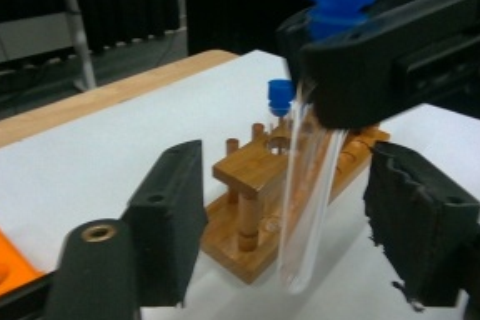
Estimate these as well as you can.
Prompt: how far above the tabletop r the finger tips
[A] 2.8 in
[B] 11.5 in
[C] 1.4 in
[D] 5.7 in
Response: D

